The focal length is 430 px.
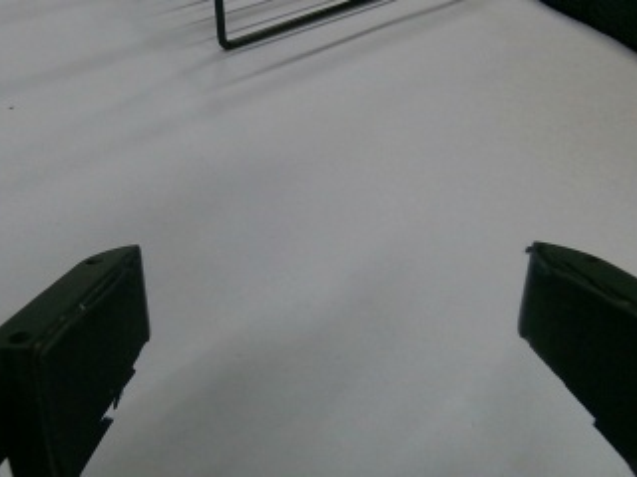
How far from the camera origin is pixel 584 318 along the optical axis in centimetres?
7.7

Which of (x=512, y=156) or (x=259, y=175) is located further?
(x=512, y=156)

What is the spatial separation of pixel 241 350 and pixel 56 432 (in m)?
0.076

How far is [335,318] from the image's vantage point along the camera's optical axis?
14.5 centimetres

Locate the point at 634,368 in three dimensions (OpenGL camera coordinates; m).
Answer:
(0.048, -0.020, -0.070)

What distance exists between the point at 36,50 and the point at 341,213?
0.584 ft

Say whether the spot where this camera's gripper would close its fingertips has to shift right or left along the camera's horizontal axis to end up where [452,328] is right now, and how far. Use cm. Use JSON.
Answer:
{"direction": "right", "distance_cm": 4.3}

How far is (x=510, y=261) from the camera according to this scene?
0.551 ft

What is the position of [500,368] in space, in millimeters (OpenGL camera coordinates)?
(58, -42, -142)

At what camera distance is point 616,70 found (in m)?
0.256

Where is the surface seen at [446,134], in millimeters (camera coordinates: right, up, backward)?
(60, 49, -207)

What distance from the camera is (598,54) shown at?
0.870 ft

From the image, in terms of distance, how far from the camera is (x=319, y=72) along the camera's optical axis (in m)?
0.224

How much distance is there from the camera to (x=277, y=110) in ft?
0.665

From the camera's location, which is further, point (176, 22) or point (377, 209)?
point (176, 22)

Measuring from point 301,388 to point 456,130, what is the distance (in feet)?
0.471

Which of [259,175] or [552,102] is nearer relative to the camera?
[259,175]

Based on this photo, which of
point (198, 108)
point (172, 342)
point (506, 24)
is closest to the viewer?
point (172, 342)

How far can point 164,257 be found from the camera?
0.490 ft

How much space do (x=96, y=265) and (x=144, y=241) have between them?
0.078m

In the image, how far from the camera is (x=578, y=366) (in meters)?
0.080

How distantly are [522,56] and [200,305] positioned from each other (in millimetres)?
230

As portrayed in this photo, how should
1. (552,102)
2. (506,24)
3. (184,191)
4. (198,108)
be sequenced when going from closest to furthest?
1. (184,191)
2. (198,108)
3. (552,102)
4. (506,24)

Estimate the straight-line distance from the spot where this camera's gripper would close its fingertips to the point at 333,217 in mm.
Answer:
58

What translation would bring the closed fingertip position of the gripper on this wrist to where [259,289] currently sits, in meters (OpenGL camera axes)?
(-0.022, -0.010, -0.033)

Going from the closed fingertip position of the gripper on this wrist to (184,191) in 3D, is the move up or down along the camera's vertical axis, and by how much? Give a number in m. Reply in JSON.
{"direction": "up", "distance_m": 0.026}
